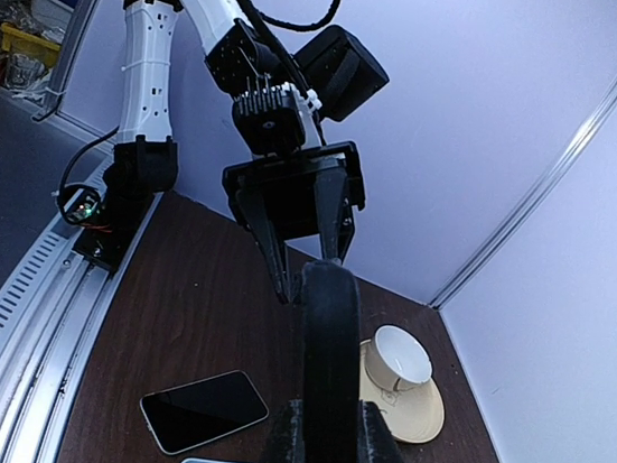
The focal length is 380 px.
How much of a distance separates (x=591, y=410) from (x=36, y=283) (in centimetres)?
85.9

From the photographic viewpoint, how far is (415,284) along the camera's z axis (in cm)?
93.1

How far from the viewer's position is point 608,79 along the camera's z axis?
2.118ft

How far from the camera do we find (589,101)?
0.679 metres

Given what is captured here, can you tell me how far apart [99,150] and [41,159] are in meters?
0.128

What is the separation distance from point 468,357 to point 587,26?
2.618 ft

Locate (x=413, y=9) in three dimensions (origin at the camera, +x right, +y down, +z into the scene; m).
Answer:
(0.182, -0.390, 0.572)

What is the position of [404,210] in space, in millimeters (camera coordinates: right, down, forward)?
(208, -46, 804)

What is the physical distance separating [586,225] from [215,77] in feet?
2.491

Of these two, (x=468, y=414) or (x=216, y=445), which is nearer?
(x=216, y=445)

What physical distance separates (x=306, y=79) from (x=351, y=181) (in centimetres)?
9.6

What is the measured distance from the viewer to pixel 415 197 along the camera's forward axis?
0.791 meters

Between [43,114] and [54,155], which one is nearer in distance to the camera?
[54,155]

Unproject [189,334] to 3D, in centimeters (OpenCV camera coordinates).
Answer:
(-15.4, 13.3, 46.4)

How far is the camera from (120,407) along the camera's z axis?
33.3cm

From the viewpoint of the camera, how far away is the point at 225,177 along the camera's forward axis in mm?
274

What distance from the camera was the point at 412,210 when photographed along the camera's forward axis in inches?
31.73

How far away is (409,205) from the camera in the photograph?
0.801 metres

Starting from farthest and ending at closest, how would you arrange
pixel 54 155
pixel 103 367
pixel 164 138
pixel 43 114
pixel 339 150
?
pixel 43 114 → pixel 54 155 → pixel 164 138 → pixel 103 367 → pixel 339 150

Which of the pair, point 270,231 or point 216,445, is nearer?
point 270,231

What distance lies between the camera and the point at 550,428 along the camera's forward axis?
537 millimetres

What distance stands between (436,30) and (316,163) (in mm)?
511

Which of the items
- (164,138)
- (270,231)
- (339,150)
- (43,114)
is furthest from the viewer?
(43,114)
